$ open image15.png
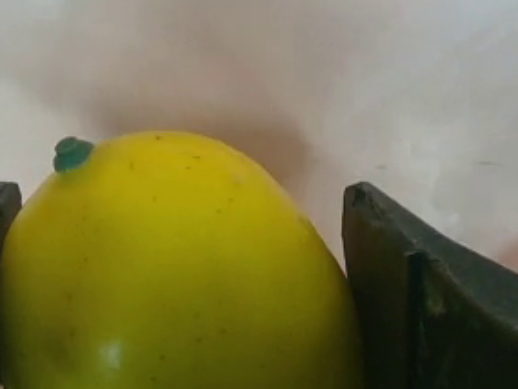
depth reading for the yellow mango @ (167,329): 110 mm.
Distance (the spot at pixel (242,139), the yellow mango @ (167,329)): 67 mm.
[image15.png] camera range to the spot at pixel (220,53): 153 mm.
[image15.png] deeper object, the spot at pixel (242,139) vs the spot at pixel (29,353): The spot at pixel (242,139).
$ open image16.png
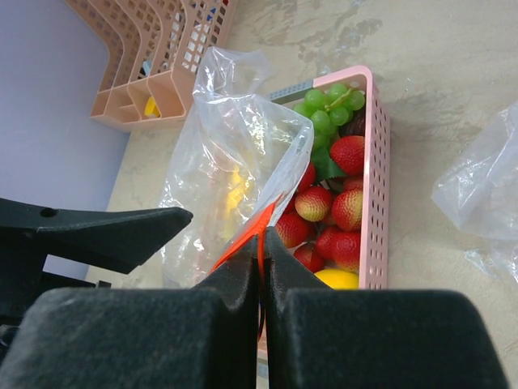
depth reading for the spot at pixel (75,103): 723 mm.
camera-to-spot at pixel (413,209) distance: 321 mm.
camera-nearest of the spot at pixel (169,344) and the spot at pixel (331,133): The spot at pixel (169,344).
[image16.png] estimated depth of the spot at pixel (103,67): 760 mm.
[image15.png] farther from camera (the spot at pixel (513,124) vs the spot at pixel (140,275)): The spot at pixel (513,124).
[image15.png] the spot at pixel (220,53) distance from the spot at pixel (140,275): 61 mm.
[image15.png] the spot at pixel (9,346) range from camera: 118 mm.
